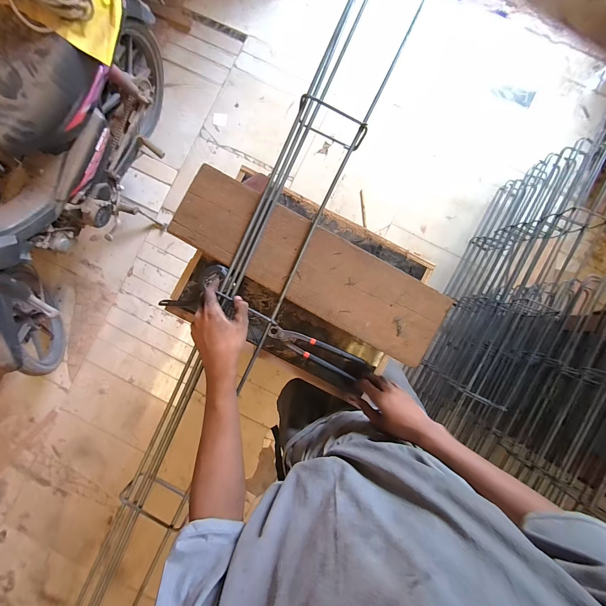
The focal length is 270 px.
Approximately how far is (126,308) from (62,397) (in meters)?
0.711

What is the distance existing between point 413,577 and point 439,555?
29 millimetres

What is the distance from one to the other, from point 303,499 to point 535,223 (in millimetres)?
1425

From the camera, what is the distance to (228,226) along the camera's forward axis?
1.468ft

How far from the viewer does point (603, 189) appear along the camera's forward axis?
3.301ft

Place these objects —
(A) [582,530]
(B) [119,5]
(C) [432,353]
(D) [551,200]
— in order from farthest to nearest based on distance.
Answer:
(C) [432,353] → (D) [551,200] → (B) [119,5] → (A) [582,530]

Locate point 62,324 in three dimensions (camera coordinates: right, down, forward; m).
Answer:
(-1.401, 0.125, 1.549)

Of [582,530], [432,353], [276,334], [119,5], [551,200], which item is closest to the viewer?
[582,530]

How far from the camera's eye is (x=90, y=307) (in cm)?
153.9

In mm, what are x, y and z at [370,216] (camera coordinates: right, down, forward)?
(385, -493, 1513)

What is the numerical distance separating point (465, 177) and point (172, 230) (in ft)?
5.553

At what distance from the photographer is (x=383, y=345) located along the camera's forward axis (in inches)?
17.48

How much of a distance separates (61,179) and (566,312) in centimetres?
202.1

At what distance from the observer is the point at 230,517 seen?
14.07 inches

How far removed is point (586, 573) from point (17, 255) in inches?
63.60

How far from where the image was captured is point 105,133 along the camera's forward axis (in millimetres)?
1131

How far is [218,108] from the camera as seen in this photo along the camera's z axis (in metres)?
1.579

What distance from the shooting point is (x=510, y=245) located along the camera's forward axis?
1.258 m

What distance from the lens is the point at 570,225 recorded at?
100.1 cm

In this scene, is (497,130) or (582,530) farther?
(497,130)

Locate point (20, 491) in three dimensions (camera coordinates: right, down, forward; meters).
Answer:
(-1.630, 1.083, 1.533)

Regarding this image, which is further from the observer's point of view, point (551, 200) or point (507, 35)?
point (507, 35)
